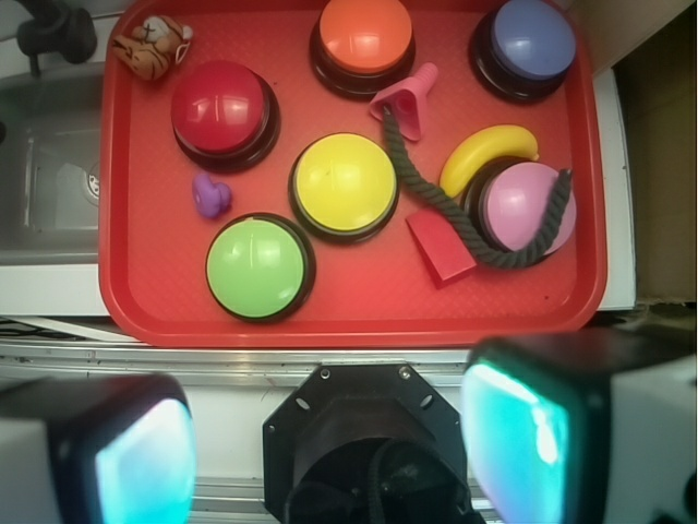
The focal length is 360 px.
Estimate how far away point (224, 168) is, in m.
0.280
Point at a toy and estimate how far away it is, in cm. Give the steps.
Pixel: (160, 40)
Edges: (141, 25), (170, 65)
Apparent size = √((170 − 141)² + (65 − 25)²) = 49 px
Actual size ≈ 3.5 cm
Depth = focal length × actual size ÷ apparent size = 360 × 3.5 ÷ 49 = 25.7 cm
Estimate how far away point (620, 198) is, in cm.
30.4
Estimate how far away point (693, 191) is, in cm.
25.4
